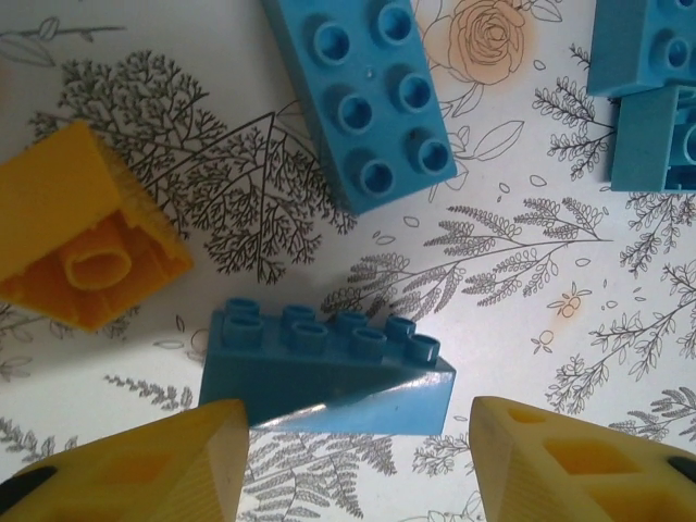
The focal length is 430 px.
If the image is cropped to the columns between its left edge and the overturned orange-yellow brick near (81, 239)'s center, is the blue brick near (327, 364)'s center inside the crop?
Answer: no
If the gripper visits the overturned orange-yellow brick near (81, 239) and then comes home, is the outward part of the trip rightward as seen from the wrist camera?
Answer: no
